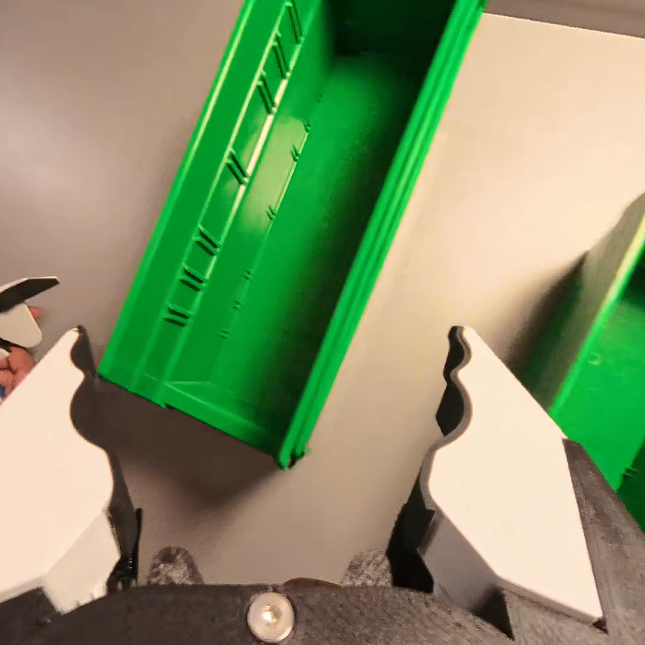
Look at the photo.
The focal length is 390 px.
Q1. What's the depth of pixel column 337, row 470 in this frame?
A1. 30 cm

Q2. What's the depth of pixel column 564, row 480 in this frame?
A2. 8 cm

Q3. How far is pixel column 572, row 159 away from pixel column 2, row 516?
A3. 38 cm

